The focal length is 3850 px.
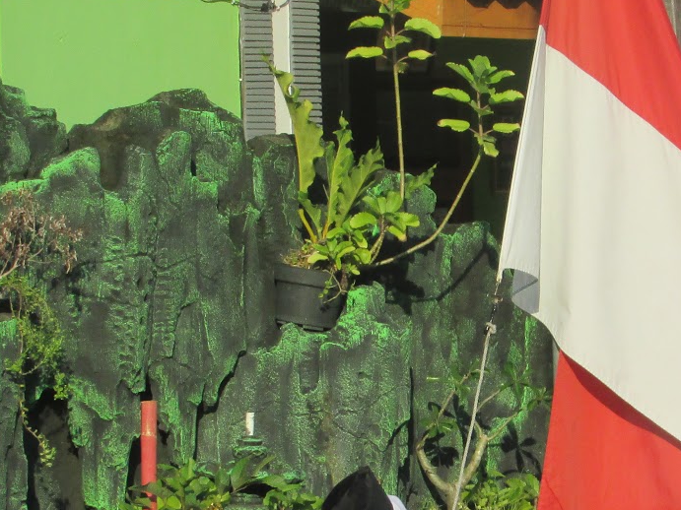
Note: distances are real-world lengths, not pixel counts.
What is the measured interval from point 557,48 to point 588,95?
25 centimetres

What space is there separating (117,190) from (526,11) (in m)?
4.23

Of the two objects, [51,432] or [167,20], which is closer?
[51,432]

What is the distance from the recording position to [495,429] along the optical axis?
53.7ft

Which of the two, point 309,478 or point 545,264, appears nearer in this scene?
point 545,264

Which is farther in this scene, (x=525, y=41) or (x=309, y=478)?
(x=525, y=41)

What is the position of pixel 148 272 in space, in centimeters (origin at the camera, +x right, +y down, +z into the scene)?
(-77, 7, 1547)

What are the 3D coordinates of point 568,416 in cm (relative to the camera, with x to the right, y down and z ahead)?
(67, 48, 1129)

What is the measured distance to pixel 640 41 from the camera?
38.5 ft

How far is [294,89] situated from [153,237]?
58.4 inches

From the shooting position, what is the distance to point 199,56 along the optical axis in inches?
751

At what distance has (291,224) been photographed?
1646 cm

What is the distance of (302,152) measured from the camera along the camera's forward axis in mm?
16713

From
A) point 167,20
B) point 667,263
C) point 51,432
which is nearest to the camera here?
point 667,263

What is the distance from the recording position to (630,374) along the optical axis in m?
11.1

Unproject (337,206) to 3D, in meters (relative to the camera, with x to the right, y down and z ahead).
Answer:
(-0.01, -0.21, 16.45)

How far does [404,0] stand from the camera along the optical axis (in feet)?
55.7

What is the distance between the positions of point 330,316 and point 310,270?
0.26 meters

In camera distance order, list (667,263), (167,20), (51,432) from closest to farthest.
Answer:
(667,263)
(51,432)
(167,20)

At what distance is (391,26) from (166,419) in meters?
2.44

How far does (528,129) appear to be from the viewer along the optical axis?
39.3 feet

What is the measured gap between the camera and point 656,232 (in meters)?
11.3

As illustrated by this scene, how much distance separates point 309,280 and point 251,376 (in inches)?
20.4
